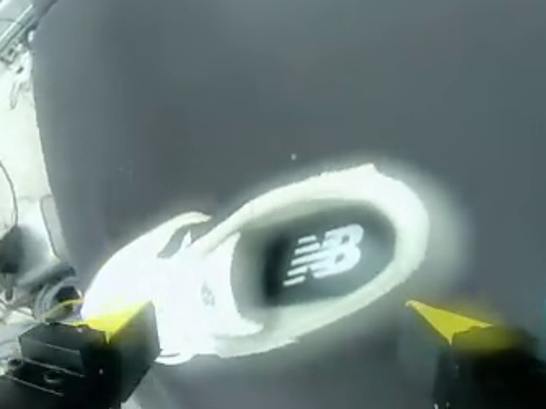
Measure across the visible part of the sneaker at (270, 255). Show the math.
Physical size ≈ 8.6 cm
Edges: (254, 197), (294, 341)
Size in the image = √((294 - 254)² + (341 - 197)²) = 149 px
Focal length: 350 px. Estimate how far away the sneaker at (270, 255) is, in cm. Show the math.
Depth = focal length · physical size / size in the image = 350 · 8.6 / 149 = 20.2 cm
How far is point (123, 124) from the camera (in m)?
0.316
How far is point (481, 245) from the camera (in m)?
0.239
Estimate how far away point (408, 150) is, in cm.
25.8
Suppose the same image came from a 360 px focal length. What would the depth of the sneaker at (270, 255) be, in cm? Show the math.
Depth = focal length · physical size / size in the image = 360 · 8.6 / 149 = 20.8 cm
